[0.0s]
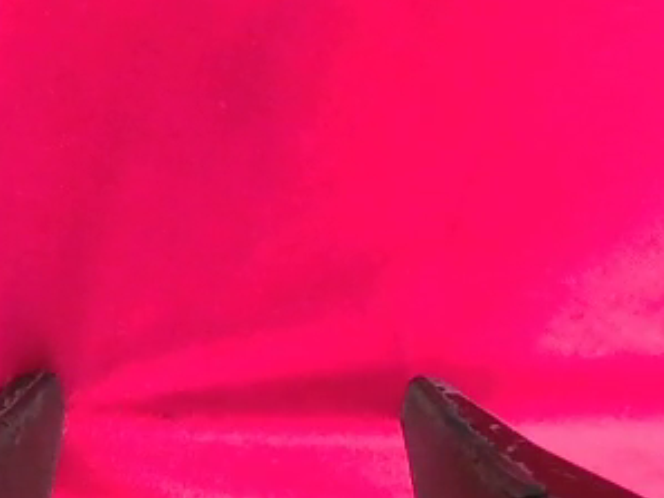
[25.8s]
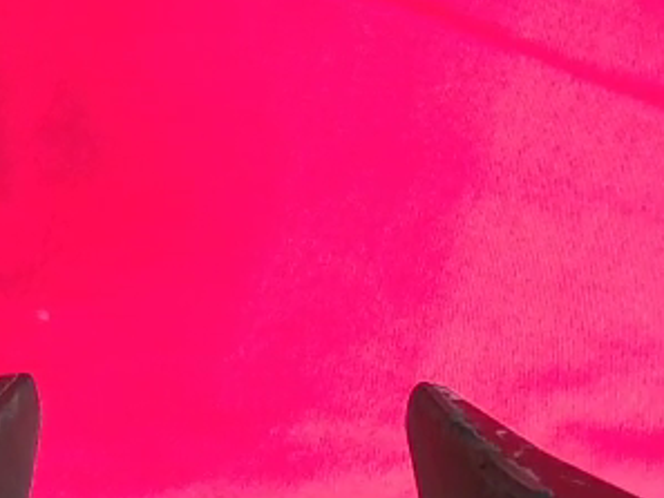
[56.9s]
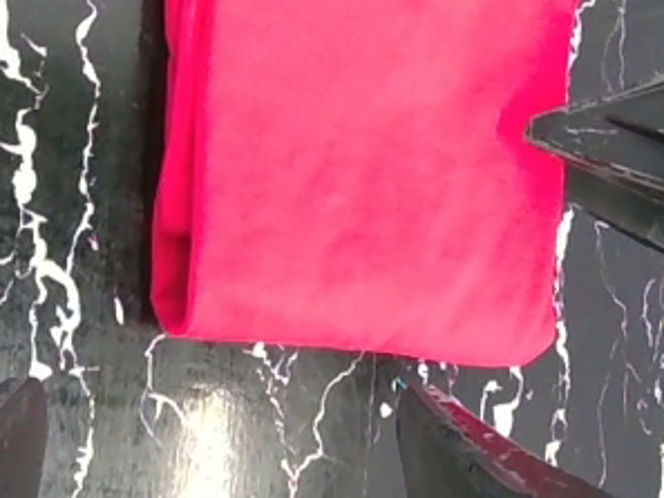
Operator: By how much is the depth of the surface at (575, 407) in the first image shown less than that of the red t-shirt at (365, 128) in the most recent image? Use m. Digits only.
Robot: 0.23
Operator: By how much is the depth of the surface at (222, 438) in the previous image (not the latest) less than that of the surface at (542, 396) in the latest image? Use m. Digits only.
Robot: 0.28
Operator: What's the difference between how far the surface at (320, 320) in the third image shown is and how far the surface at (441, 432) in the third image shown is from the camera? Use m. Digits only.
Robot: 0.23
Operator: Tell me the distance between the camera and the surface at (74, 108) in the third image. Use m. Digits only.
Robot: 0.33
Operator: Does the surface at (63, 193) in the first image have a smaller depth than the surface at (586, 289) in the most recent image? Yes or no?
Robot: Yes
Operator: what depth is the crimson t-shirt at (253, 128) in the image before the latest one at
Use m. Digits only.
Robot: 0.19
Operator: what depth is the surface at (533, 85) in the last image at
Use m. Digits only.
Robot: 0.44
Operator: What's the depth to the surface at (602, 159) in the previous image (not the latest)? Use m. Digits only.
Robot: 0.24
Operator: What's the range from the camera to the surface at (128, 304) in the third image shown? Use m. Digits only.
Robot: 0.34
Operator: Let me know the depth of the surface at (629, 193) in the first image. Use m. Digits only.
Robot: 0.14
